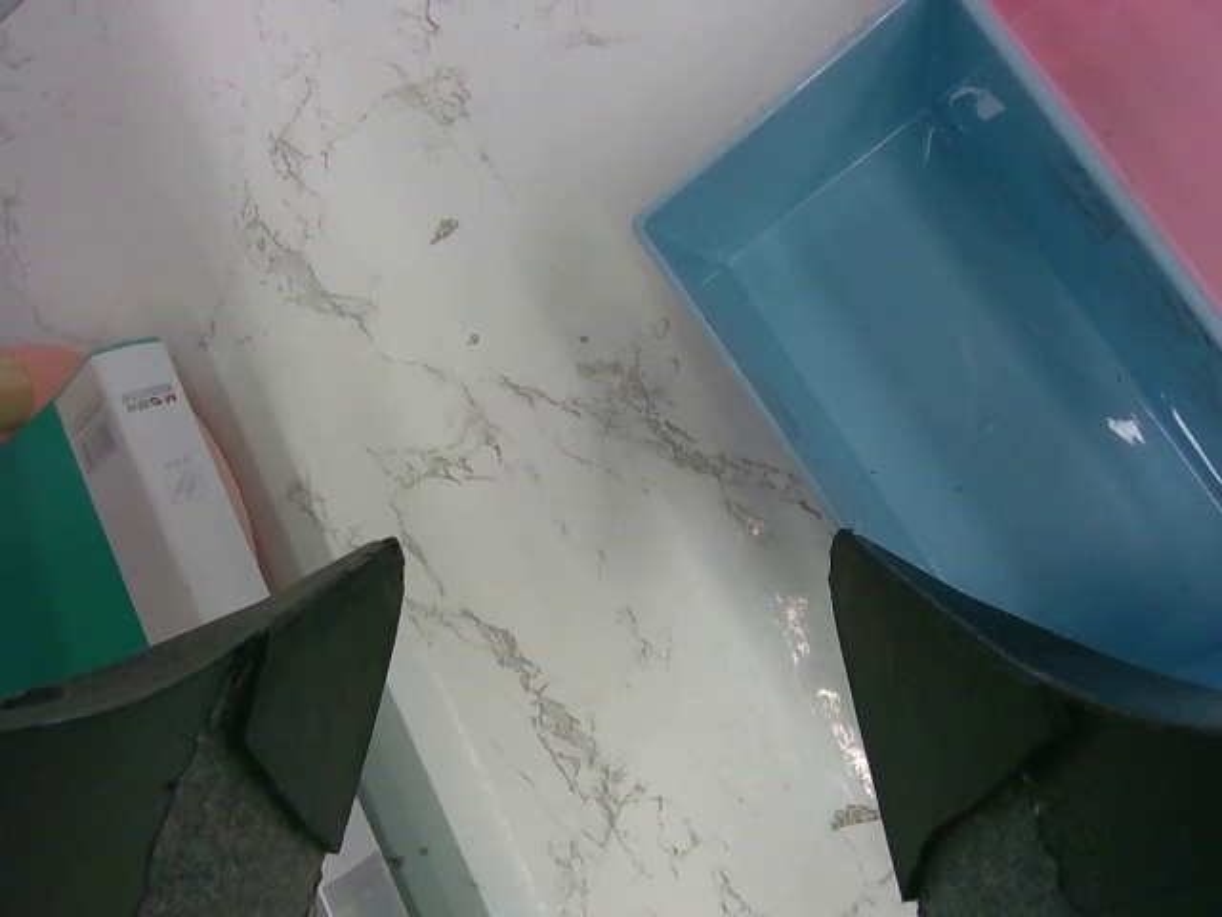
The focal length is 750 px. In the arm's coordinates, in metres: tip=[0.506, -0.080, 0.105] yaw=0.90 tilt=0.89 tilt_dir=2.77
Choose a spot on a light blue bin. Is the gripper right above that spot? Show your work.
Light blue bin: pixel (930, 285)
Going straight down, the gripper lands at: (713, 509)
Error right in the image: about 0.061 m
Error up in the image: about 0.064 m
Image right, in the arm's axes = (cos(yaw), sin(yaw)) = (cos(0.90), sin(0.90)) = (0.622, 0.783)
Image up, in the arm's axes = (-sin(yaw), cos(yaw)) = (-0.783, 0.622)
Move = error right * image right + error up * image up = 0.061 * (0.622, 0.783) + 0.064 * (-0.783, 0.622) = (-0.012, 0.088) m
Goal = tip + move = (0.506, -0.080) + (-0.012, 0.088) = (0.494, 0.008) m
Distance to move = sqrt((-0.012)^2 + 0.088^2) = 0.089 m
Lined up (within 0.02 m)? 0.089 >= 0.02, so no
